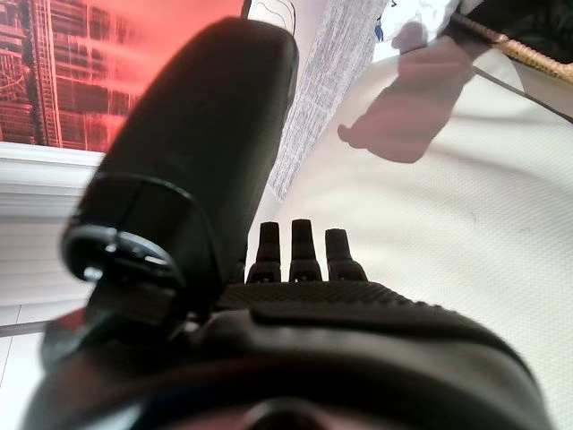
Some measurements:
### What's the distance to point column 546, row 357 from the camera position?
Roughly 21.5 centimetres from the viewpoint.

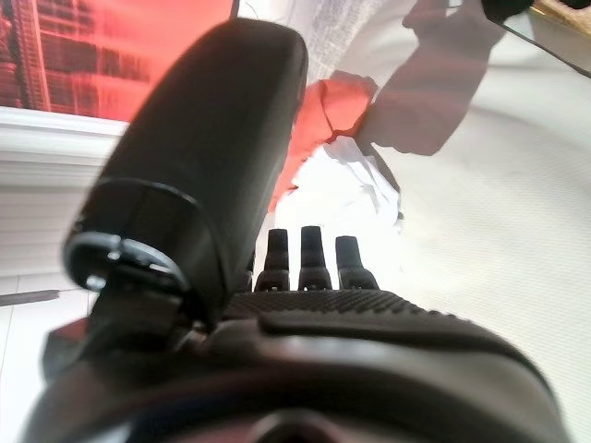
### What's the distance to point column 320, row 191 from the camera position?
Roughly 35.3 centimetres from the viewpoint.

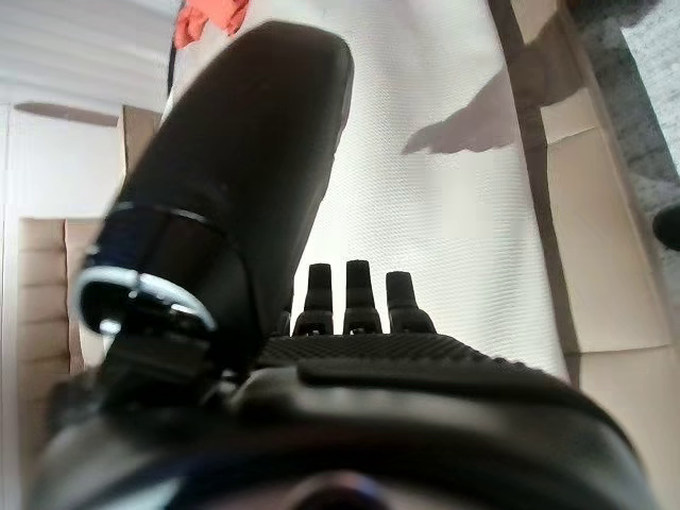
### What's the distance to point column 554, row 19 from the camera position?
Roughly 35.6 centimetres from the viewpoint.

